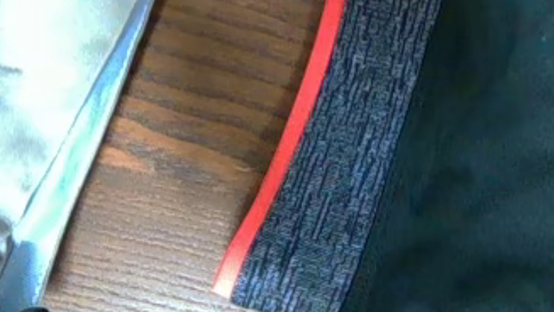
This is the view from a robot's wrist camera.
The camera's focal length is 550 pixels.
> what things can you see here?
there's a dark piece of fabric with a textured band and a red edge, a shiny silvery item, and a brown wood-grain surface.
> The surface at x=480, y=56 is how far from the camera in inches?
It's about 9.2in away.
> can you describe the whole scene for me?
it's a close view of a brown wood-grain surface with dark fabric covering the right side. the fabric has a textured grey-blue band trimmed with a bright red strip. on the left there's part of a shiny, silvery item with a bluish edge.
> Please compute the straight-line distance between the waistband at x=351, y=141 and the surface at x=185, y=212. Give it in inches.
Somewhere around 2.9in.
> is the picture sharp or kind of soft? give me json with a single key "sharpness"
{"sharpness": "soft"}
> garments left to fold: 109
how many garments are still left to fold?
there are 109 garments left to fold.
> how far away is the surface at x=214, y=233 from the camera in this shot
Give it in inches.
That's 8.9in.
> Quick one: depth of the waistband at x=351, y=141 in inches?
The camera is 9.0in from the waistband at x=351, y=141.
